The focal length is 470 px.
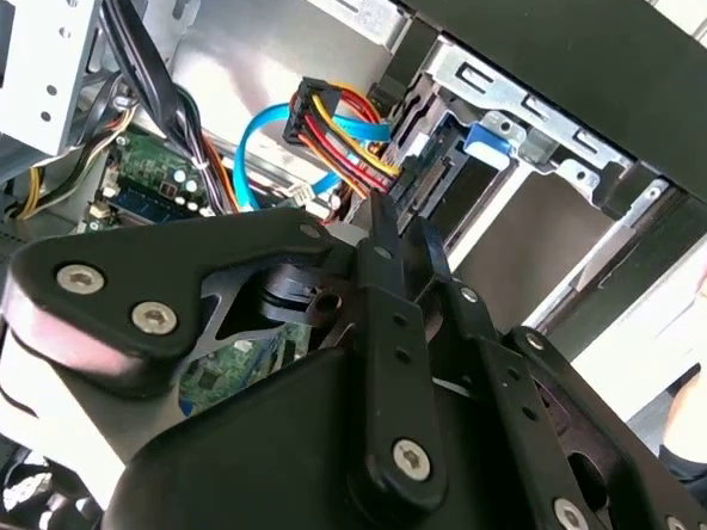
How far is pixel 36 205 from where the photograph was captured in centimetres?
33.1

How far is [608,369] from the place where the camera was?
434mm

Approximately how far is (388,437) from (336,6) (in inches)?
4.92

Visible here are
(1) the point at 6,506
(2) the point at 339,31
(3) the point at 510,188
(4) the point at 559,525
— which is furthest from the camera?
(1) the point at 6,506

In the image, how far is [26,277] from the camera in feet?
0.216

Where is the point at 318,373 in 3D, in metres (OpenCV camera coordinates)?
(-0.006, 0.018, 0.080)

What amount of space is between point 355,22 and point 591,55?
73 millimetres

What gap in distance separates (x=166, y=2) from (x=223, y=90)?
0.081 m

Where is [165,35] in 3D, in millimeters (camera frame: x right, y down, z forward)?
(-98, -119, 244)

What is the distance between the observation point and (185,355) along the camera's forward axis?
0.228 ft

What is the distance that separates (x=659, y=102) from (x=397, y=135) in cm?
10.7

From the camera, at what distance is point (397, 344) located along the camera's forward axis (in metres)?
0.085

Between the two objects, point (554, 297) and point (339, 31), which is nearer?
point (554, 297)

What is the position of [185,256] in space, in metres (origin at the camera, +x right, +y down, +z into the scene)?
(-0.030, -0.002, 0.085)

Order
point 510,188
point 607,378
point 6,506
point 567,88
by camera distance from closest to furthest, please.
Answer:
1. point 567,88
2. point 510,188
3. point 6,506
4. point 607,378

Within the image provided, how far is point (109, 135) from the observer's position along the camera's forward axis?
307 millimetres

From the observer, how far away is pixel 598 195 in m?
0.173

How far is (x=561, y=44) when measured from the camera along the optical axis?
0.139 m

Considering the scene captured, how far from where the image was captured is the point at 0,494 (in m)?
0.321

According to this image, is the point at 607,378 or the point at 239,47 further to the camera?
the point at 607,378

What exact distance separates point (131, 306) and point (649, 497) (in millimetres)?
92

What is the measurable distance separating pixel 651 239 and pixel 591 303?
0.032 metres

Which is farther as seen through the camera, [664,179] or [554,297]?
[554,297]
